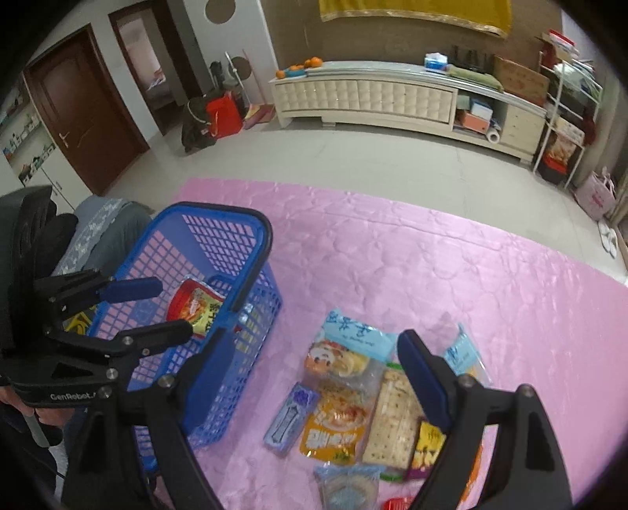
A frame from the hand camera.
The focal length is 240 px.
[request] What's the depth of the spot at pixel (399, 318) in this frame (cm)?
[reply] 26.2cm
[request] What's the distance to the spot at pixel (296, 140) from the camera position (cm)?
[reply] 132.9cm
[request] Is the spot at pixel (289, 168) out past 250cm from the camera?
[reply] no
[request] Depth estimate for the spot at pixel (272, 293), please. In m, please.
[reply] 0.255m
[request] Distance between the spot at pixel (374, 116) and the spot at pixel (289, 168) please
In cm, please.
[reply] 60.6cm
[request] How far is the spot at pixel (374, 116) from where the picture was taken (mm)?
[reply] 1180mm
